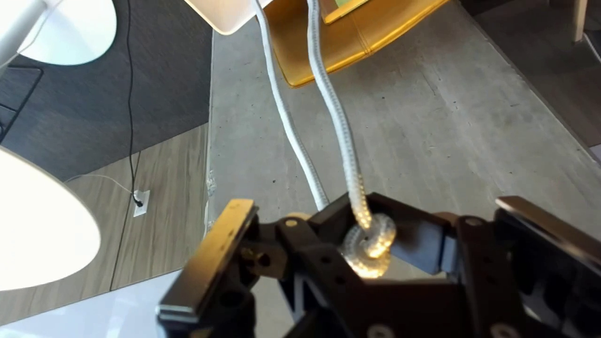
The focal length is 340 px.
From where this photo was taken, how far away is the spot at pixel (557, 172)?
about 55.4 centimetres

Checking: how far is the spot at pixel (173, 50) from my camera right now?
about 159.1 centimetres

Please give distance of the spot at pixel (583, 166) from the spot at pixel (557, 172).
about 3.6 centimetres

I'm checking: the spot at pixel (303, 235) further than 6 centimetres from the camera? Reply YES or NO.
YES

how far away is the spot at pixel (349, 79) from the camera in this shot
about 84.8 centimetres

